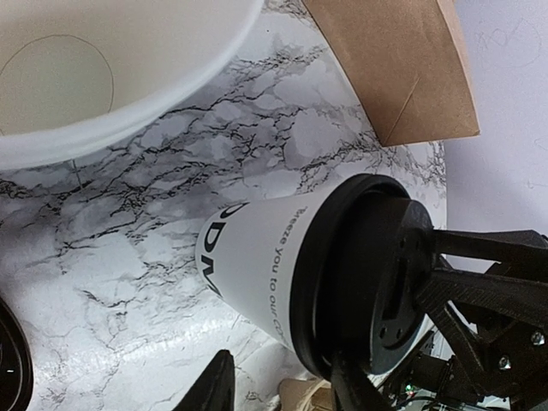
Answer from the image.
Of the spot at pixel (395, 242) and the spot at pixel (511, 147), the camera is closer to the spot at pixel (395, 242).
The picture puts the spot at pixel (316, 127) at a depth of twenty-five centimetres.
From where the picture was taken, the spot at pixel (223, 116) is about nineteen centimetres away.
